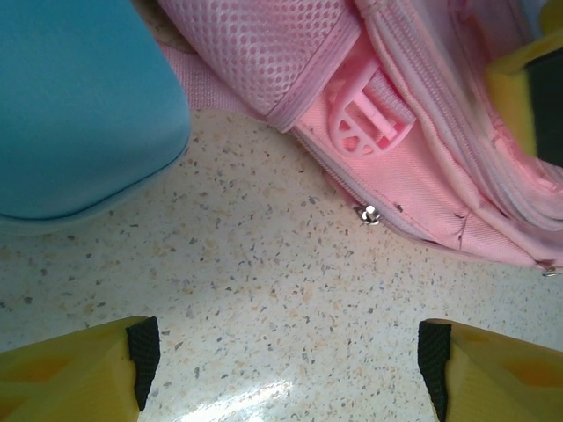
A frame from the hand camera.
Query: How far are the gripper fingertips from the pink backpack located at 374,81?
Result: 3.8 in
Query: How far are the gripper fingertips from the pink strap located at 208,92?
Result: 4.3 in
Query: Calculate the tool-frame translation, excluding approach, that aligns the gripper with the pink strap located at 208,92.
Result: left: 1.4 in; up: 2.0 in
